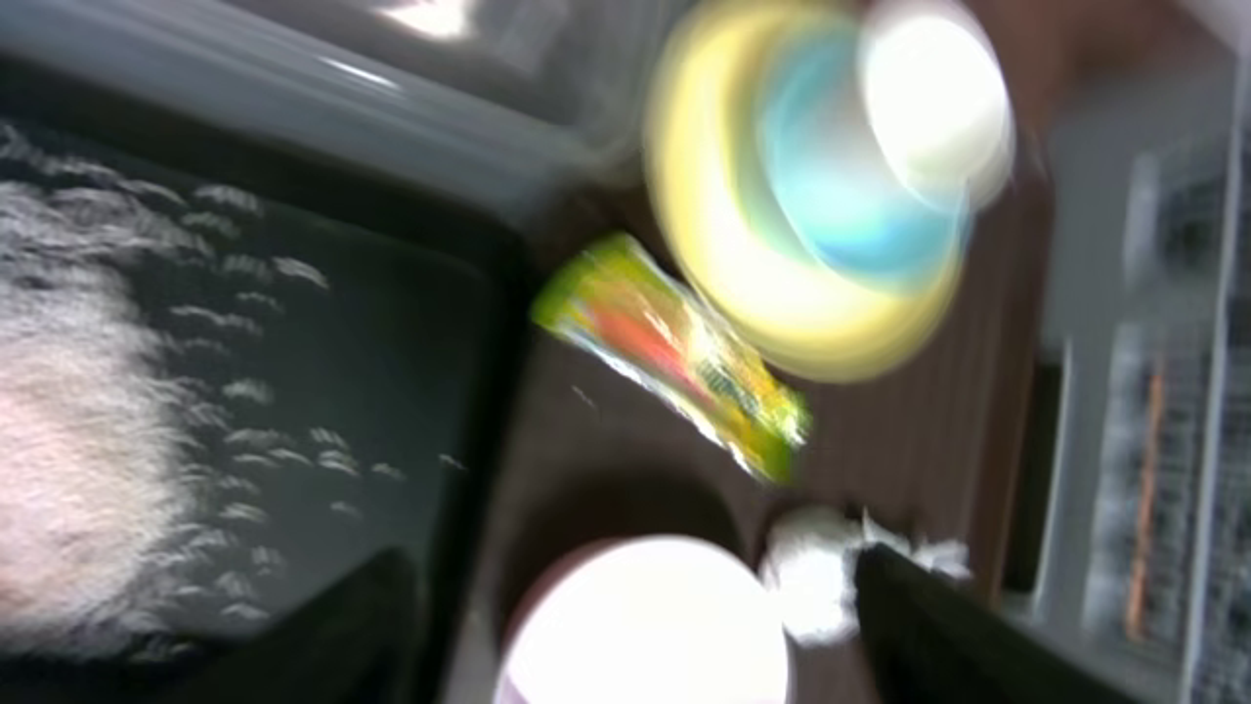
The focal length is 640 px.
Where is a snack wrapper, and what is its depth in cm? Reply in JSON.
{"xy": [614, 306], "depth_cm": 27.8}
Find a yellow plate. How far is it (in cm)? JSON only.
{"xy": [831, 329], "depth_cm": 32.7}
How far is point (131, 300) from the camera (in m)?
0.216
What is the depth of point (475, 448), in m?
0.259
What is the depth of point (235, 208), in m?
0.230
